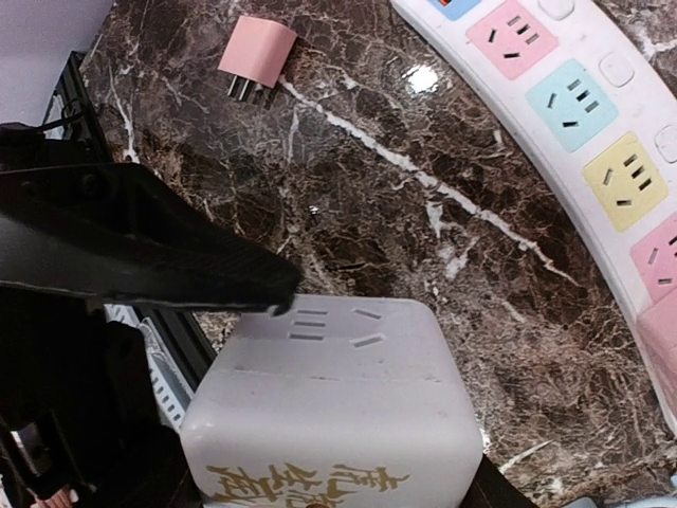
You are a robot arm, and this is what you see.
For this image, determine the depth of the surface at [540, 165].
Seen from the camera, the surface at [540, 165] lies at a depth of 5.7 in.
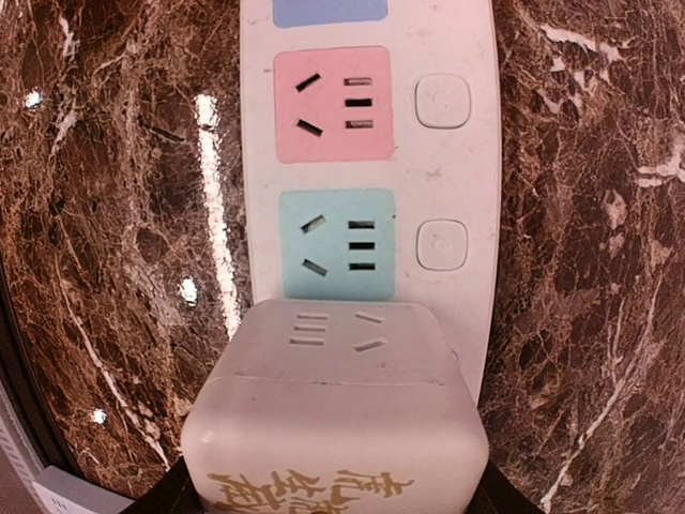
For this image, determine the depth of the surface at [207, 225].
Seen from the camera, the surface at [207, 225] lies at a depth of 5.6 in.
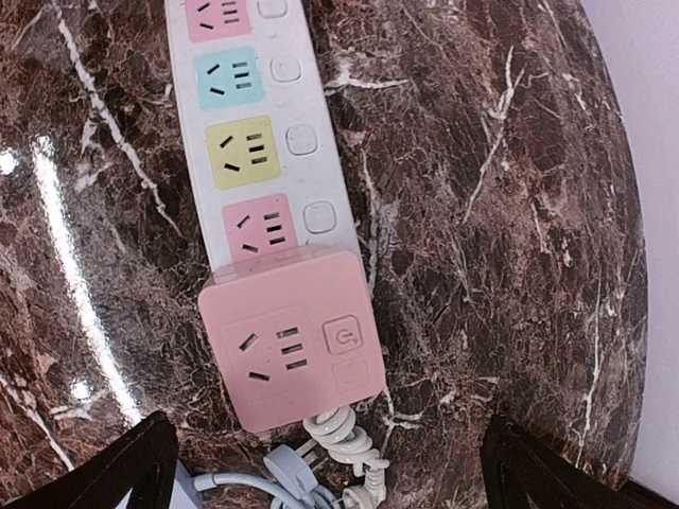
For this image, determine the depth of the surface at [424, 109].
Seen from the camera, the surface at [424, 109] lies at a depth of 9.1 in.
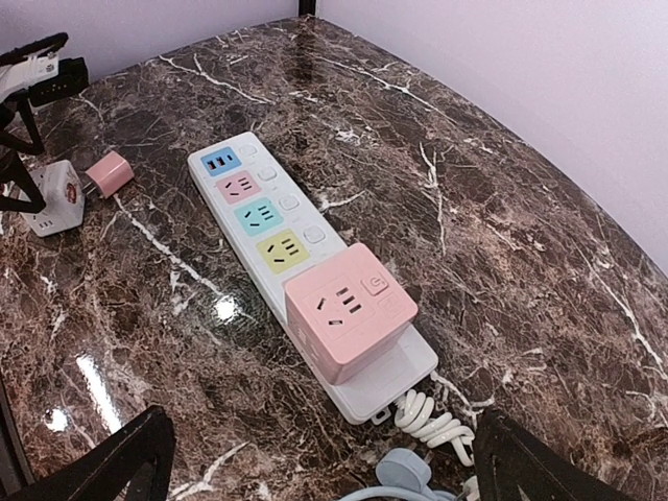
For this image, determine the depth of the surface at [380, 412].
Seen from the camera, the surface at [380, 412] lies at a depth of 9.8 in.
